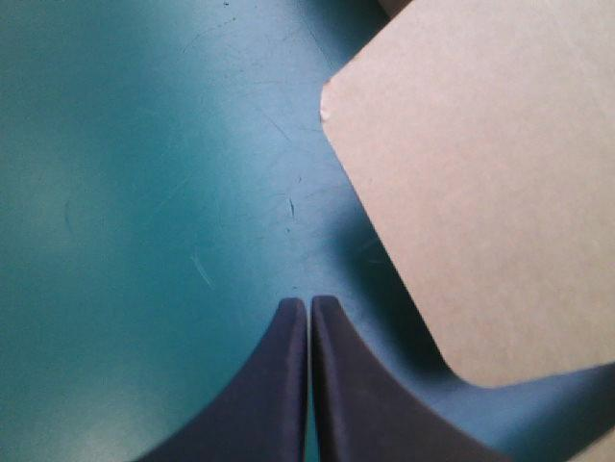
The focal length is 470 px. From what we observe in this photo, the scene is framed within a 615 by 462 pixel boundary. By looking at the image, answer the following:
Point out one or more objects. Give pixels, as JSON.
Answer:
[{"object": "brown box", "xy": [481, 192]}]

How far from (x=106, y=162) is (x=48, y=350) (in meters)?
0.097

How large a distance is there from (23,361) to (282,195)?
0.464 ft

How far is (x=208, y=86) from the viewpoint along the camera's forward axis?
269mm

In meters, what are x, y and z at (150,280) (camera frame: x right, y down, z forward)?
(-0.074, 0.035, 0.230)

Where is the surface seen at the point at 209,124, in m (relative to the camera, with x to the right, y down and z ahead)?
(-0.051, -0.045, 0.260)

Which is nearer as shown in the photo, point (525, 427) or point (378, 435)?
point (378, 435)

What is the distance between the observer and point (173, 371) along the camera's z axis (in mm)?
215

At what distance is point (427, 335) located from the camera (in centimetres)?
21.8

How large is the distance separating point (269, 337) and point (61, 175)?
203 mm

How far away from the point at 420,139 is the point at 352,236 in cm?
9.0

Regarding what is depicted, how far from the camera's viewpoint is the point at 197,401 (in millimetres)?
210

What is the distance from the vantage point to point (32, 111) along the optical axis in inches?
10.55

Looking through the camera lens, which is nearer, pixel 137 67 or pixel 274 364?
pixel 274 364

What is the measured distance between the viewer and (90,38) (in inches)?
11.21

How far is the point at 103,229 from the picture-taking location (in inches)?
9.46

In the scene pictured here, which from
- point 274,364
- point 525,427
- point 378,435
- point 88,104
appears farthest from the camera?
point 88,104

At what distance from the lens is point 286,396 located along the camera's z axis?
75 millimetres
